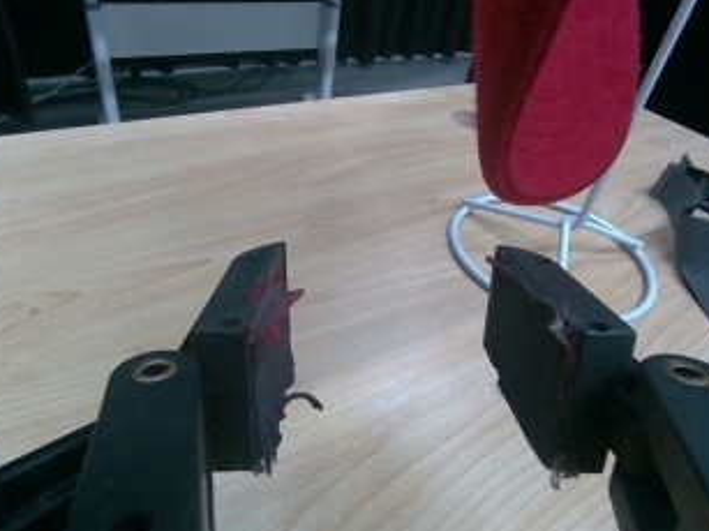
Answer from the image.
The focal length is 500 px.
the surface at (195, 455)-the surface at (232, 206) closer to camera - the surface at (195, 455)
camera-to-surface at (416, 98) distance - 0.54 m
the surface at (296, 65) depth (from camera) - 2.29 m
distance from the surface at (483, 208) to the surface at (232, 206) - 0.18 m
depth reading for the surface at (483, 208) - 0.37 m
